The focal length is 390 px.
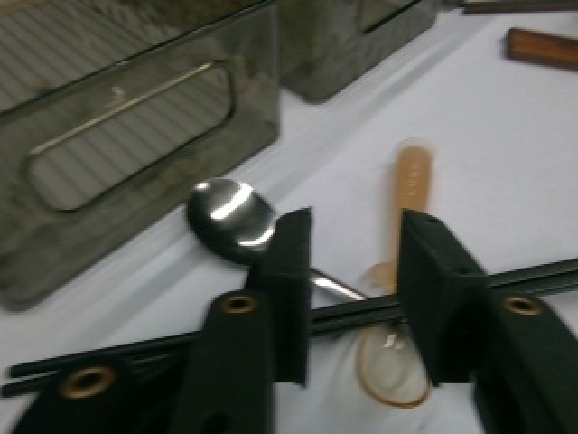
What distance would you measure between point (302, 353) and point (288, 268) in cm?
1.7

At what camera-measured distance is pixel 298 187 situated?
20.0 cm

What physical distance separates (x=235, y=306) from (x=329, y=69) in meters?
0.184

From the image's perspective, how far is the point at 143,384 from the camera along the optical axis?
0.206 ft

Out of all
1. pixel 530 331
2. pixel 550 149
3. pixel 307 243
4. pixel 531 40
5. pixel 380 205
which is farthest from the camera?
pixel 531 40

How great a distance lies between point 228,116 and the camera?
181 mm

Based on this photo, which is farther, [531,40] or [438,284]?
[531,40]

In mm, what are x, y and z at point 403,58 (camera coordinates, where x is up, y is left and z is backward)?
(111, -81, -270)

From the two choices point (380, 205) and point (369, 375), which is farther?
point (380, 205)

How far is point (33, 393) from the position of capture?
14.4 cm

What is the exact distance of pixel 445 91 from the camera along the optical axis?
248mm

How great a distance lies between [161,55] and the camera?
0.138 metres

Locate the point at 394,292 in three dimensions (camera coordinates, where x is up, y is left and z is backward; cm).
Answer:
(-3.1, -4.4, -15.9)

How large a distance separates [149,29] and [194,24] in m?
0.060

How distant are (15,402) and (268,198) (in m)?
0.124

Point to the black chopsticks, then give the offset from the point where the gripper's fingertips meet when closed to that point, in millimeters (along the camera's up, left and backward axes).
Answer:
(562, 272), offset (-15, -92, -37)

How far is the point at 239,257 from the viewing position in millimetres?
168

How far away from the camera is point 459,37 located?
0.289 meters
